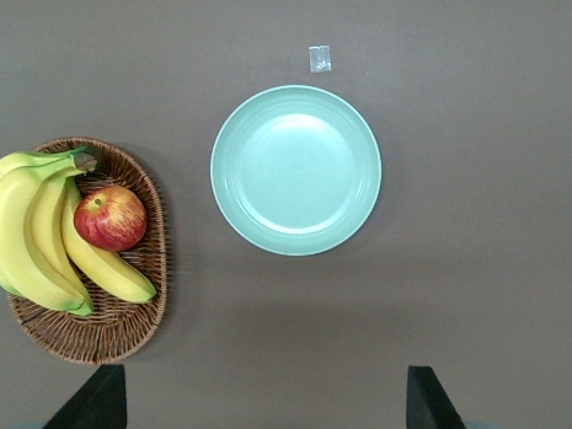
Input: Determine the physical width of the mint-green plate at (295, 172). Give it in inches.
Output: 7.7 inches
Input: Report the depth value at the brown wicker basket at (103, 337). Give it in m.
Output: 0.597 meters
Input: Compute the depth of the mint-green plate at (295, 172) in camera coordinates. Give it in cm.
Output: 56.8 centimeters
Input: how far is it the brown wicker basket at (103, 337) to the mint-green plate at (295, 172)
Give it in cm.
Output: 31.9 centimeters
